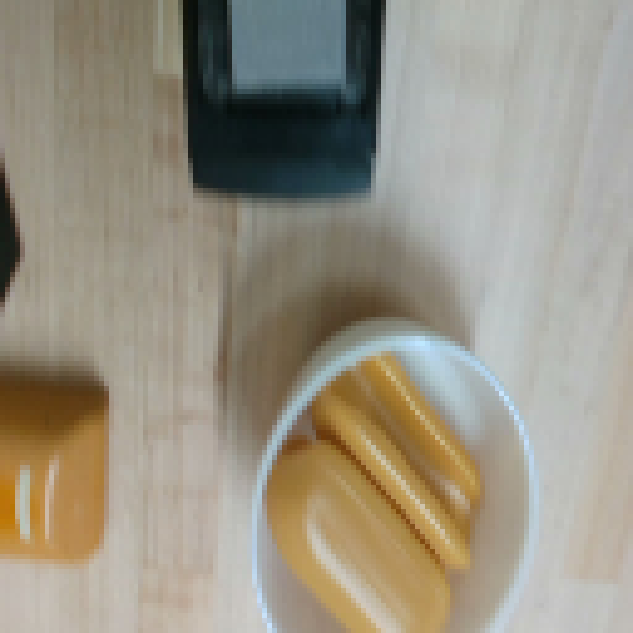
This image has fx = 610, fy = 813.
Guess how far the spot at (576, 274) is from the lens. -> 26.1 centimetres
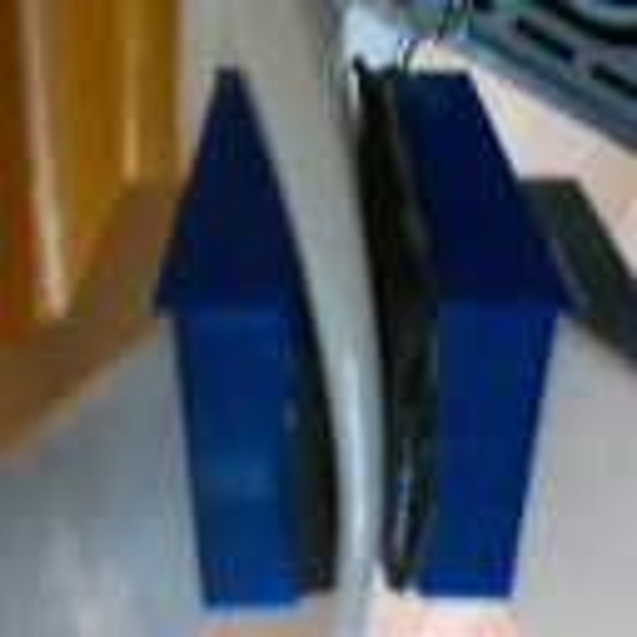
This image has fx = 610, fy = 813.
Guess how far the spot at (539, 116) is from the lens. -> 39.2 centimetres
